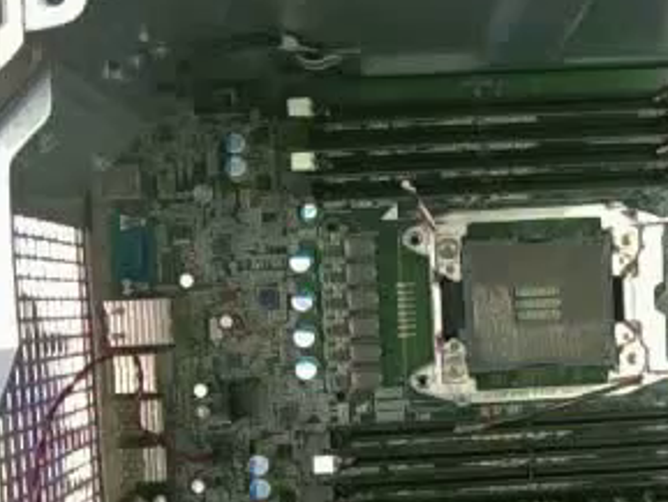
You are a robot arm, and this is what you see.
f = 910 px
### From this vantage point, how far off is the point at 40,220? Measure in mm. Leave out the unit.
288

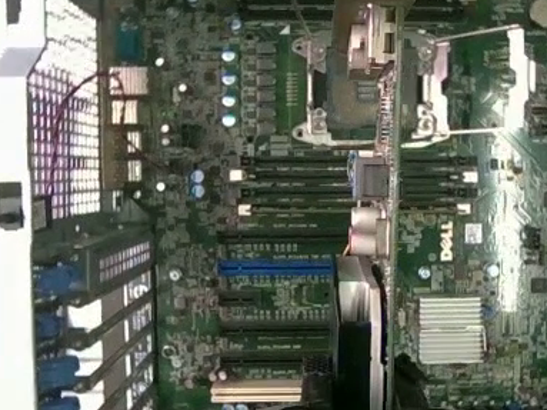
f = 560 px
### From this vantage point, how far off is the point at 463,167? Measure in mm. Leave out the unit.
357

